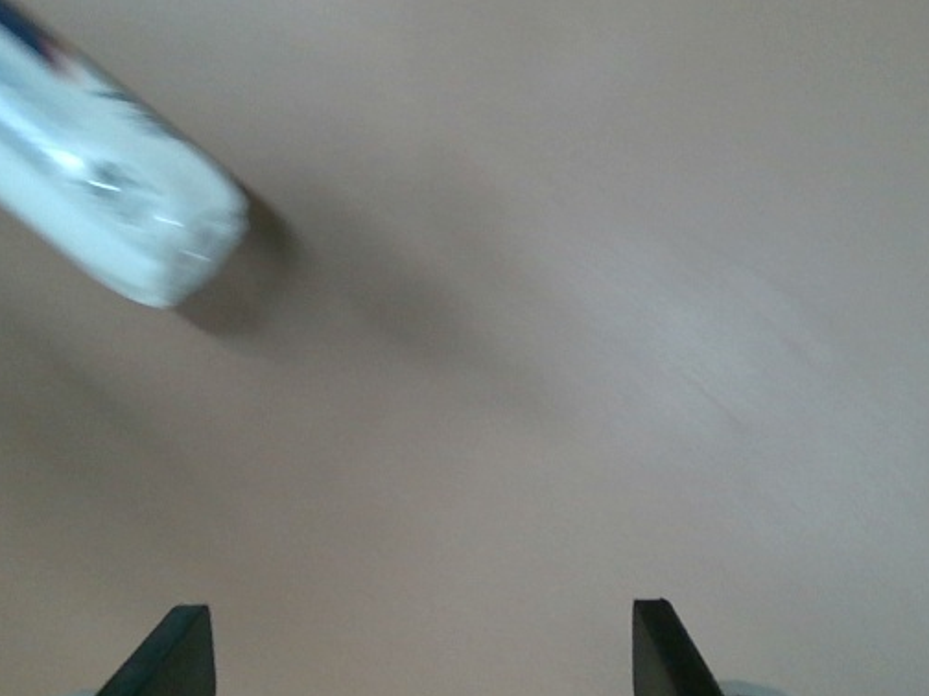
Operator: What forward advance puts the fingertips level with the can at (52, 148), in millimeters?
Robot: Approximately 162 mm.
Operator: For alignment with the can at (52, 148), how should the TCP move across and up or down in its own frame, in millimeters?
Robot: Left by 170 mm and up by 131 mm.
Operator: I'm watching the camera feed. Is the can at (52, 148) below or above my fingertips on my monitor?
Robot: Above.
